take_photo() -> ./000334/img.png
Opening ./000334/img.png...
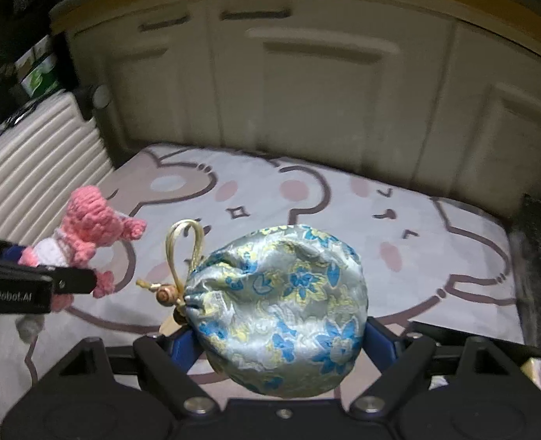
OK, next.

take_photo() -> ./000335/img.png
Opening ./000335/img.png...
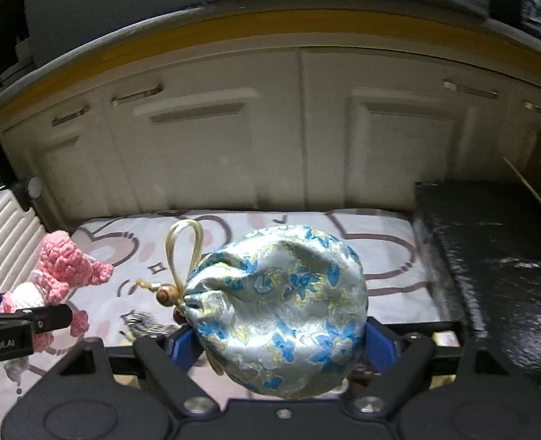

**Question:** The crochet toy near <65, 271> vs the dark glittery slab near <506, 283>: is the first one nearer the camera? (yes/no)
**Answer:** Yes

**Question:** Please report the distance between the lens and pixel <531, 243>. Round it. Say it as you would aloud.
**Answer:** Thirty centimetres

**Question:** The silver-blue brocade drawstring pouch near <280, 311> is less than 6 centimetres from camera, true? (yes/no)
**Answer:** No

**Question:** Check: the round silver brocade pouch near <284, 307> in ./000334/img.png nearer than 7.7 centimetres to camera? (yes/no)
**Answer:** No

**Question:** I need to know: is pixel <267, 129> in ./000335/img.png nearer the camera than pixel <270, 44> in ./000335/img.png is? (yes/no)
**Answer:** No

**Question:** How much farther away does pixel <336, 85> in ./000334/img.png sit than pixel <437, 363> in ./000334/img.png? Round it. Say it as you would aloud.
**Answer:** Thirty-two centimetres

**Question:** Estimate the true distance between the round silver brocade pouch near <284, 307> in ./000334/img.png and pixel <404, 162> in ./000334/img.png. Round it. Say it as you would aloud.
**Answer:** Forty centimetres

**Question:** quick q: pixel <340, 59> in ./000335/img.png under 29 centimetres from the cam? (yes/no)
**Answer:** No

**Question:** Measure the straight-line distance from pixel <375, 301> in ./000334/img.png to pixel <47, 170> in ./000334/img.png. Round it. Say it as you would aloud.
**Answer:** Fifty-five centimetres

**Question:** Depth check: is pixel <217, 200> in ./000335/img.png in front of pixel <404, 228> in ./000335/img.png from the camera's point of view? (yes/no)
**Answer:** No

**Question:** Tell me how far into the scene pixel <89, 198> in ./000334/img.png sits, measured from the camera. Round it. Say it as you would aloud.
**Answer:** Eighteen centimetres

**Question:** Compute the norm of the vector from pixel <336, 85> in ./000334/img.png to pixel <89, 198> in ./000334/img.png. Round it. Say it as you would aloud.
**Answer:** Thirty-six centimetres

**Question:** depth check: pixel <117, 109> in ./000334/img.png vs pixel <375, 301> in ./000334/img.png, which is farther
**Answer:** Pixel <117, 109> in ./000334/img.png

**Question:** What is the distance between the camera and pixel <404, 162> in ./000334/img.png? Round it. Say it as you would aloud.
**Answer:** Forty-three centimetres

